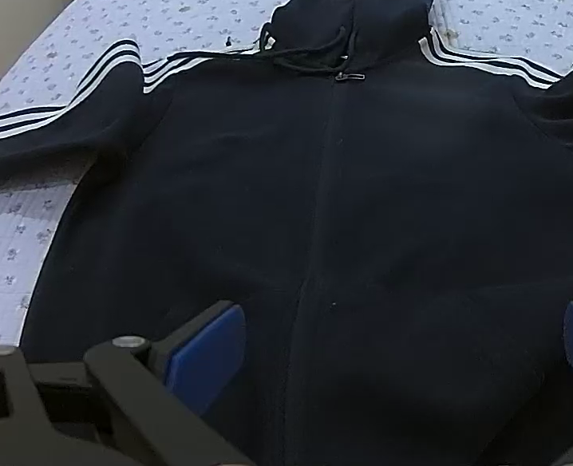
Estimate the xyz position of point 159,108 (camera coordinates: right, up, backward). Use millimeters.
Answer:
(-142, 131, -630)

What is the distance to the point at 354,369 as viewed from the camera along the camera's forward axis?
375 mm

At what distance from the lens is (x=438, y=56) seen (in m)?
0.657

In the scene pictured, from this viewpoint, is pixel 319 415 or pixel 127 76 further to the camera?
pixel 127 76

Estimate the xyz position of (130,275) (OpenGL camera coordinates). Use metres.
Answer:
(-0.127, -0.036, -0.468)

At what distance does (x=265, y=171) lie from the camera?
541 millimetres

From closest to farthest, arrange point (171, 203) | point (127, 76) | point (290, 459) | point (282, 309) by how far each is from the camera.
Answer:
1. point (290, 459)
2. point (282, 309)
3. point (171, 203)
4. point (127, 76)

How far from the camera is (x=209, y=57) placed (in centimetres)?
68.7

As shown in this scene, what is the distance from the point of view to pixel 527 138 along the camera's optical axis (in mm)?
525

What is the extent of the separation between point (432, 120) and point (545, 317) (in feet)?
0.899

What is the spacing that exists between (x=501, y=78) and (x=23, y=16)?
160.9 cm

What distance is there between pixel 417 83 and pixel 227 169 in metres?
0.232

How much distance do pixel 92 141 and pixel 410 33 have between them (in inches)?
14.86

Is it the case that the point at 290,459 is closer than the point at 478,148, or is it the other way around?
the point at 290,459

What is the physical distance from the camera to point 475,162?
20.22 inches

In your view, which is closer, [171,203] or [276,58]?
[171,203]

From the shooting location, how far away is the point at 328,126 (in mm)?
583

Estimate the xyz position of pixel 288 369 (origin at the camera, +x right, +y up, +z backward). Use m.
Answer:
(-0.001, -0.090, -0.385)

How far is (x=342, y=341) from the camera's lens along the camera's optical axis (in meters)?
0.394

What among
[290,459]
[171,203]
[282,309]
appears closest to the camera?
[290,459]

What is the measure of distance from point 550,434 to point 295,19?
0.572 m

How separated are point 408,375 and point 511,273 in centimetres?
12.4

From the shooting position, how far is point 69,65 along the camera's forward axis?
0.763 m
